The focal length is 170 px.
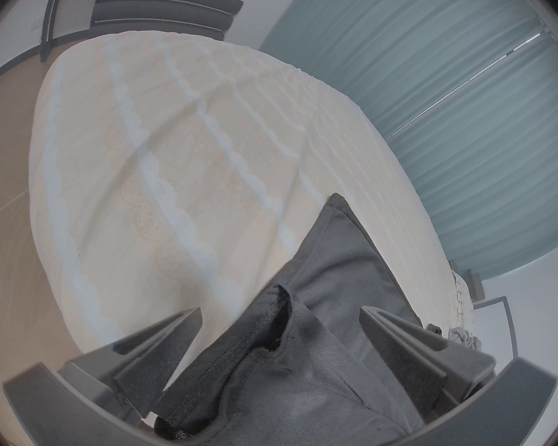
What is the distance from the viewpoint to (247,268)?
12.6cm

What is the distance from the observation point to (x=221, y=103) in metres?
0.183

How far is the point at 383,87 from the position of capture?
1024 mm

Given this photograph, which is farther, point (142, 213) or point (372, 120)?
point (372, 120)

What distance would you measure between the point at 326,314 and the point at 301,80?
0.600m

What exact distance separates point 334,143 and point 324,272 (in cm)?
29.3

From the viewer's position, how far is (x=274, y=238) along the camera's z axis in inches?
5.97

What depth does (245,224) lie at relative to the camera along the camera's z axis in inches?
5.48

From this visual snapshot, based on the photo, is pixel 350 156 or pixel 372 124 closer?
pixel 350 156

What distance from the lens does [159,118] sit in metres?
0.126

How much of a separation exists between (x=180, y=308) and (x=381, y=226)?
34.9 cm

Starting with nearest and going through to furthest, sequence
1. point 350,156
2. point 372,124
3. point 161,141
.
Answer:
point 161,141 → point 350,156 → point 372,124

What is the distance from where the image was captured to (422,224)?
2.172ft

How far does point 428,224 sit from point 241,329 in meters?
1.134

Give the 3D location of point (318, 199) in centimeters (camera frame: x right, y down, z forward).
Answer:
(5.0, -2.9, 21.6)

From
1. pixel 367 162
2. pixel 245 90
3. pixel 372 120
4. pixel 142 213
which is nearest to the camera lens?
pixel 142 213

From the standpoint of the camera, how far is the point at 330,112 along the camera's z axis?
17.41 inches

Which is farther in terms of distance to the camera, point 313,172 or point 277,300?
point 313,172

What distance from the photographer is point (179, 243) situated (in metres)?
0.105

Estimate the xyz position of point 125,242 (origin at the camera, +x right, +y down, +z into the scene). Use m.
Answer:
(-0.095, 0.011, 0.085)

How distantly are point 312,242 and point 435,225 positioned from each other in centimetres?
175.5

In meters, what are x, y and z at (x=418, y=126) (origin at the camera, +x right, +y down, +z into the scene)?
(1.091, -0.765, 1.009)

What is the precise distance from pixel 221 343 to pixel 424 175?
1.700 metres
